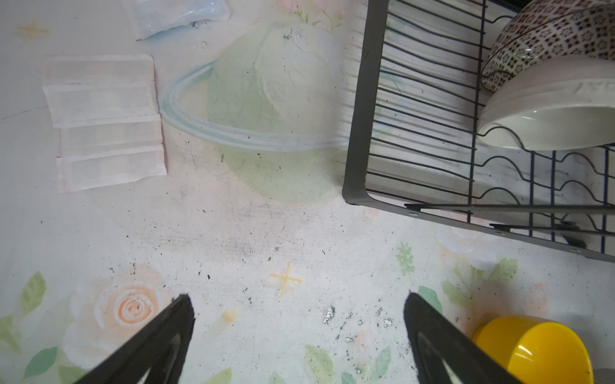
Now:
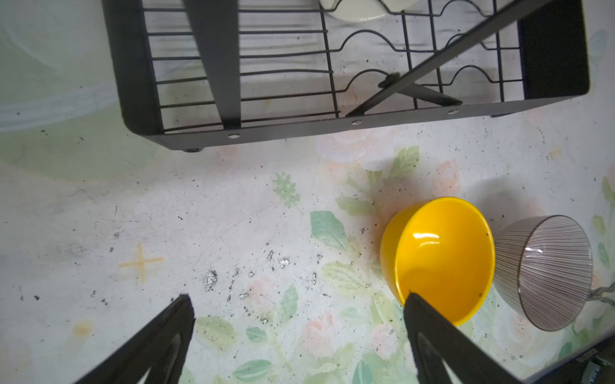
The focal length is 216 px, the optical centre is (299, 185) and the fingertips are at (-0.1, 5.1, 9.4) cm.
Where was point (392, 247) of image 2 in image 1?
[503, 351]
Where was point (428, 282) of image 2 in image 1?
out of view
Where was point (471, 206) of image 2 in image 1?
[579, 340]
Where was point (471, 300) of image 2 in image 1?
out of view
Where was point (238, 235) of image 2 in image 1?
[359, 283]
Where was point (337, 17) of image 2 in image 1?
[481, 139]
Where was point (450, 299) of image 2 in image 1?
out of view
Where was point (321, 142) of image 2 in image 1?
[441, 229]
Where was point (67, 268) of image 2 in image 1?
[236, 261]
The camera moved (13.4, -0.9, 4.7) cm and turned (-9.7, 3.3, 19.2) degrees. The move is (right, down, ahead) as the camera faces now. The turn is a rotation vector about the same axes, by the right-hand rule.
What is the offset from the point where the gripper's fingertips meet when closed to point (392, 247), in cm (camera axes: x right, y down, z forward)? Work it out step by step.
Same point in image 1: (503, 351)
Lens distortion: small
Without the rotation = (503, 351) rotated by (9.7, -3.3, -19.2) degrees = (498, 231)
Parallax in x = 498 - 392 = 106 px
Pixels from centre = 498 - 299 = 199 px
Depth = (focal length · move right - pixels from centre · move ahead) / parallax = (216 · 13.4 - 199 · 4.7) / 106 = (2894.4 - 935.3) / 106 = 1959.1 / 106 = 18.5 cm
Right of the camera ≈ 8.0 cm
Down from the camera ≈ 5.0 cm
Offset = (right, down, depth) - fingertips = (8.0, 5.0, 18.5) - (-0.1, 5.1, 9.4) = (8.1, -0.1, 9.1) cm
If I closed now, would that point be between the fingertips? no
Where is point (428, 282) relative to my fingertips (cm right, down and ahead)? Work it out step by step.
Same point in image 1: out of view, so can't triangulate
Estimated depth ≈ 23.1 cm
Right of the camera ≈ 13.8 cm
Down from the camera ≈ 9.8 cm
Offset = (right, down, depth) - fingertips = (13.8, 9.8, 23.1) - (-0.1, 5.1, 9.4) = (13.9, 4.7, 13.7) cm
If I closed now, would that point be between the fingertips? no
